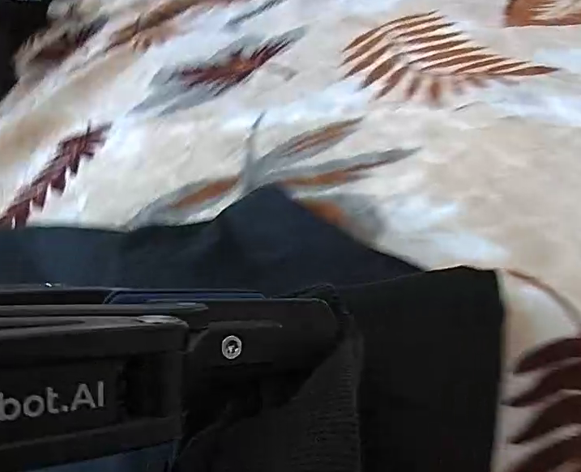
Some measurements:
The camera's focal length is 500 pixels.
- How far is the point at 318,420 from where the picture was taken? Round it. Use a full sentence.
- The point at 318,420 sits 10cm from the camera.
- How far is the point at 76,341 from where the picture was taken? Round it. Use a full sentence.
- The point at 76,341 sits 6cm from the camera.
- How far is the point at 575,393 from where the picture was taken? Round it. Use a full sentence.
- The point at 575,393 sits 15cm from the camera.
